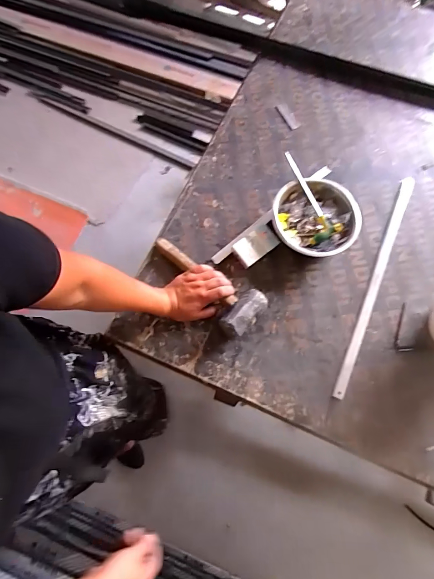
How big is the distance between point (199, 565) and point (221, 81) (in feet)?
7.142

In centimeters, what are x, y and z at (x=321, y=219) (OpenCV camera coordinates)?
(22.3, -15.0, 72.2)

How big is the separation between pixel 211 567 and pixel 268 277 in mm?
1095

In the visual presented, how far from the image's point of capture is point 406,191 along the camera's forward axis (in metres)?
0.783

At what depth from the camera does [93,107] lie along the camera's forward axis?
1872 mm

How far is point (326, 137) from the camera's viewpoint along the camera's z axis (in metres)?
0.843

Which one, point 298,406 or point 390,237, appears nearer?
point 298,406

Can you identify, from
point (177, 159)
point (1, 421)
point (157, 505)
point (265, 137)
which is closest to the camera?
point (1, 421)

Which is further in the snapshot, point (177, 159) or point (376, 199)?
point (177, 159)

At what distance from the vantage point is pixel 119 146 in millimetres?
1825

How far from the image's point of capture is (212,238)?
742mm

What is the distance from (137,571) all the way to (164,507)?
808mm

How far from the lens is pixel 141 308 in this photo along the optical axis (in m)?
0.597

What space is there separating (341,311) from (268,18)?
2175 millimetres

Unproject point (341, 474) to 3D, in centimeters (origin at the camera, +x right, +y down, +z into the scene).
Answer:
(48.1, 71.4, 130.4)

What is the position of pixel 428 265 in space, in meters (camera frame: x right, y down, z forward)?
(0.464, -0.052, 0.744)

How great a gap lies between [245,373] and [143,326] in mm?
222

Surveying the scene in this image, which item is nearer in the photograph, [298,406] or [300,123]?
[298,406]

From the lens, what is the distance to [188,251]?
74.1 cm

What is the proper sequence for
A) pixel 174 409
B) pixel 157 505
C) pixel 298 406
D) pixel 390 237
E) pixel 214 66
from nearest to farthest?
1. pixel 298 406
2. pixel 390 237
3. pixel 157 505
4. pixel 174 409
5. pixel 214 66

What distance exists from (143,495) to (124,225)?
1.149 metres

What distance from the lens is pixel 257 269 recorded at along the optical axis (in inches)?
28.54

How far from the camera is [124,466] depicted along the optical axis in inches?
50.95
